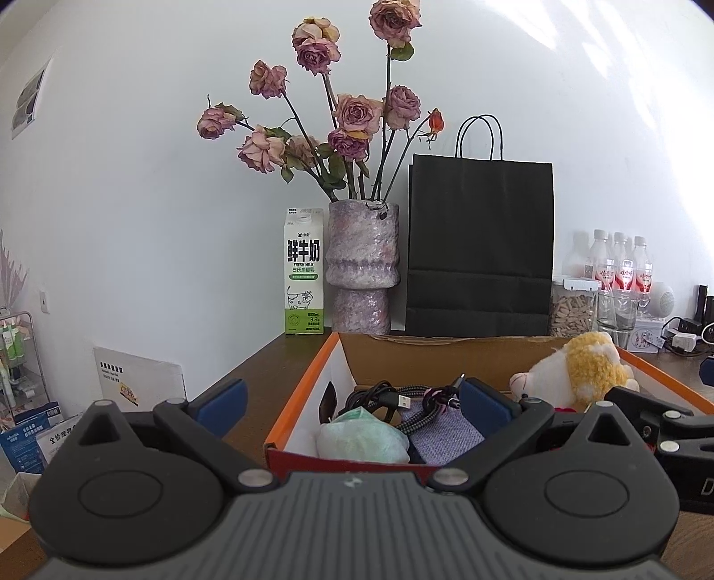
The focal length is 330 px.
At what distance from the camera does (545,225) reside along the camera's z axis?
48.6 centimetres

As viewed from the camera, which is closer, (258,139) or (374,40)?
(258,139)

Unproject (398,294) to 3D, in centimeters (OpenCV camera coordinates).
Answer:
(8.3, -0.7, 62.4)

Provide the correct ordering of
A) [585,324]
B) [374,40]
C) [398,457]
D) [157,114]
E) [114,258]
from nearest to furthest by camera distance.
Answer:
1. [398,457]
2. [585,324]
3. [374,40]
4. [157,114]
5. [114,258]

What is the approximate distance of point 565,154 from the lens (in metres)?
0.554

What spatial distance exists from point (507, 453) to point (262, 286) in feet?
2.288

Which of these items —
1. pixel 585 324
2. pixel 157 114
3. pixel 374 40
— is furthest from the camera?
pixel 157 114

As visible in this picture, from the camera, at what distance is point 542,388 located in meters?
0.267

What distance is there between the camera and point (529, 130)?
560 millimetres

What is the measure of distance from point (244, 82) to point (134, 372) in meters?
0.869

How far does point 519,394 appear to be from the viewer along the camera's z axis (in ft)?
0.924

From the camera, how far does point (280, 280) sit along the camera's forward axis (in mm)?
708

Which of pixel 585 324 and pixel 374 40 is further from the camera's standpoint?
pixel 374 40

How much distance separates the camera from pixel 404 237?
605 millimetres

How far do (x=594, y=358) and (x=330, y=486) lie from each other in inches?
10.89

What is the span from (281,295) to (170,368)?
1.362ft

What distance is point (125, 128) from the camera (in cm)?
71.3

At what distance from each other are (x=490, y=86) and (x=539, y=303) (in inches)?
18.04

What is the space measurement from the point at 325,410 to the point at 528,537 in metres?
0.227

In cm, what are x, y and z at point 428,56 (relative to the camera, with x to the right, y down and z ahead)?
(15.8, -51.8, 56.6)

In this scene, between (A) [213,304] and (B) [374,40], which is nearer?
(B) [374,40]

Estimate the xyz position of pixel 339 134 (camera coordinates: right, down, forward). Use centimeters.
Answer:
(-2.1, -23.5, 43.9)
